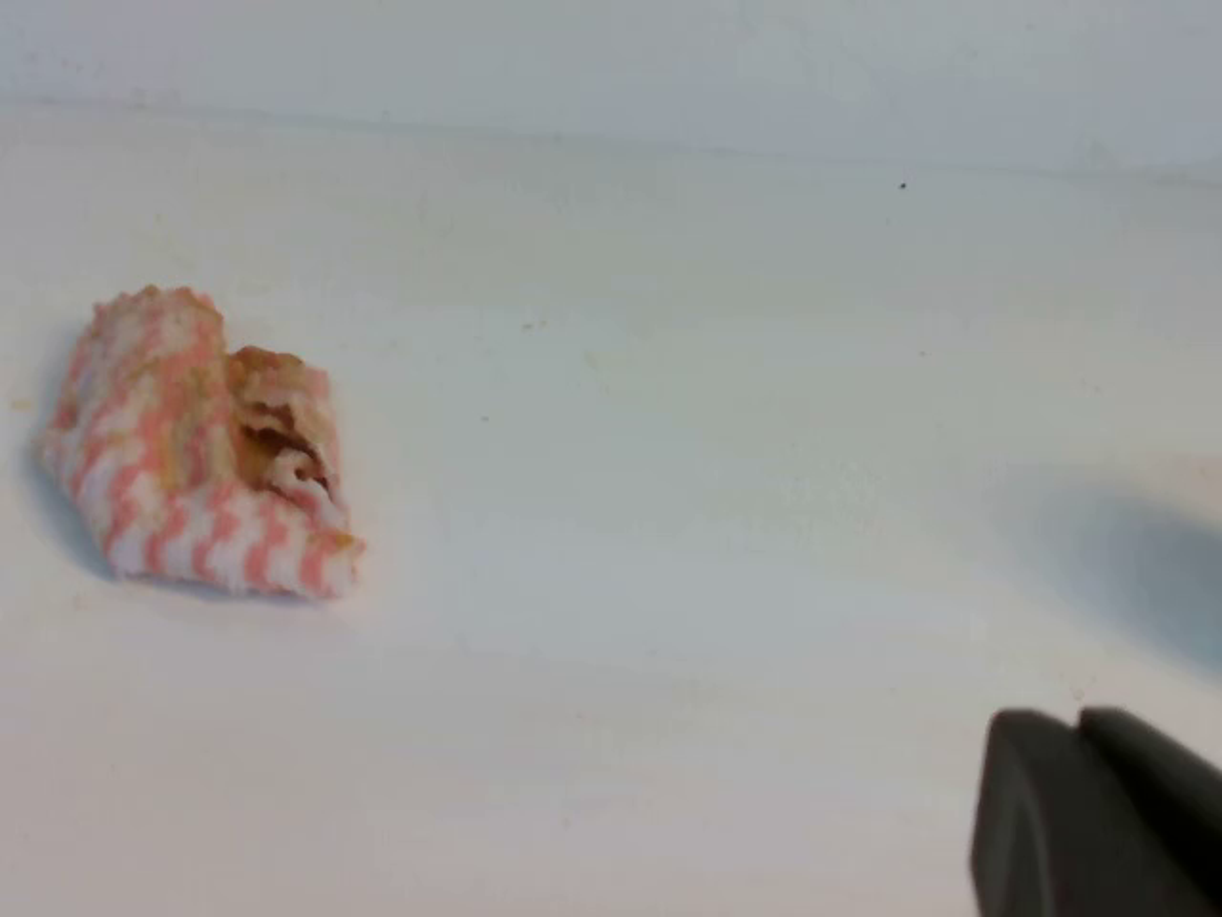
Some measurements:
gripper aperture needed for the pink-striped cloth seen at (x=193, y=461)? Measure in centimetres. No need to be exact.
About 9cm.
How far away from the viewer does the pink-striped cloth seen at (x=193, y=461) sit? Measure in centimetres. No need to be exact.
33cm or so.
